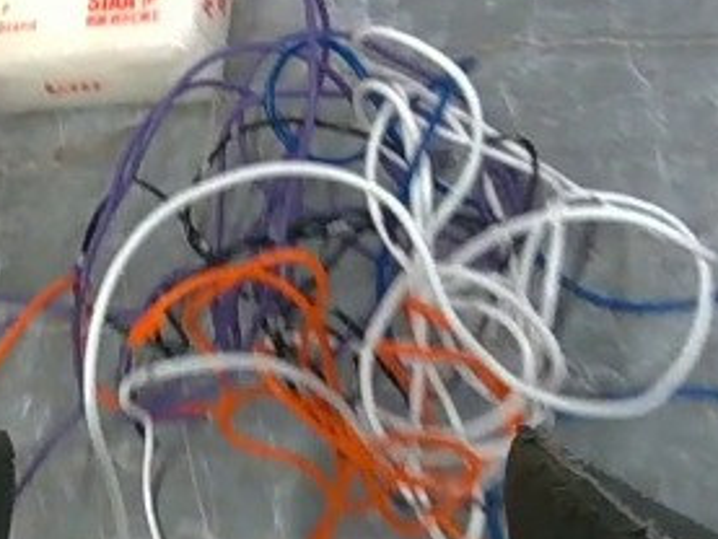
Query: Please report the distance between the lens and the surface at (615, 211).
[A] 637mm [B] 232mm [C] 384mm
Result: [B] 232mm
Query: Camera distance of the surface at (581, 200)?
[A] 237mm [B] 344mm [C] 500mm
Result: [A] 237mm
Query: What is the distance between the camera and the surface at (428, 34)?
[A] 263mm [B] 388mm [C] 178mm
Result: [A] 263mm
Query: Which is nearer to us in this shot, the surface at (644, 345) or the surface at (94, 174)?
[A] the surface at (644, 345) [B] the surface at (94, 174)
Result: [A] the surface at (644, 345)
Query: Estimate the camera's range to the surface at (244, 193).
[A] 505mm [B] 254mm [C] 65mm [D] 128mm
Result: [B] 254mm
Query: Depth of the surface at (195, 377) from the viewer?
[A] 236mm [B] 470mm [C] 937mm [D] 119mm
Result: [A] 236mm
